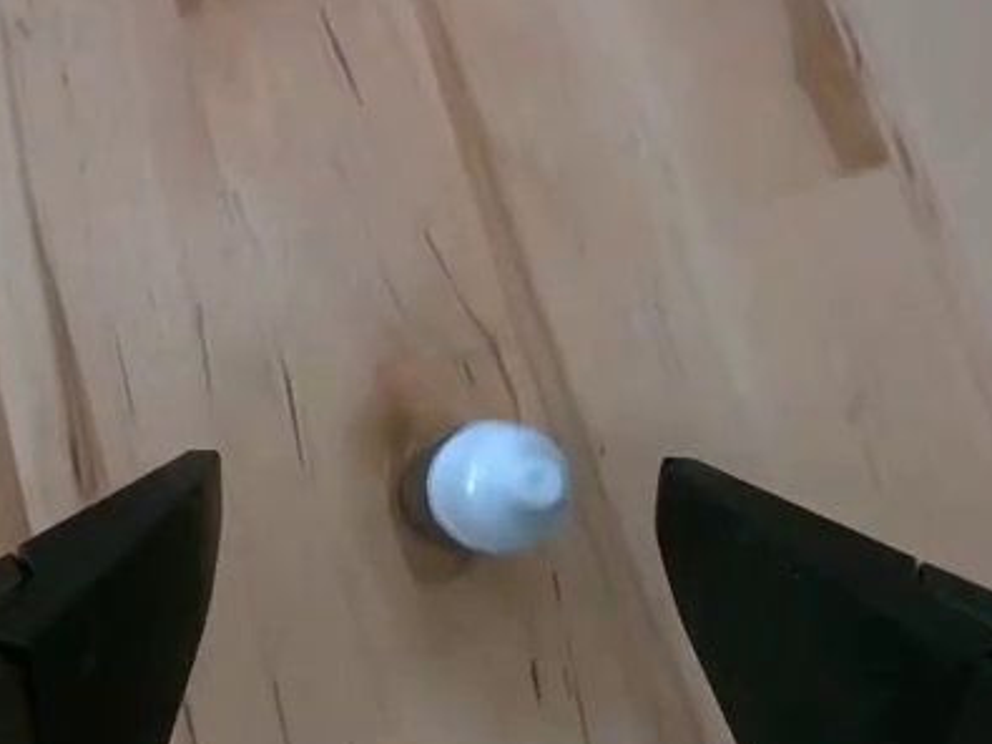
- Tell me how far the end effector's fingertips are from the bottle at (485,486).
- 11 millimeters
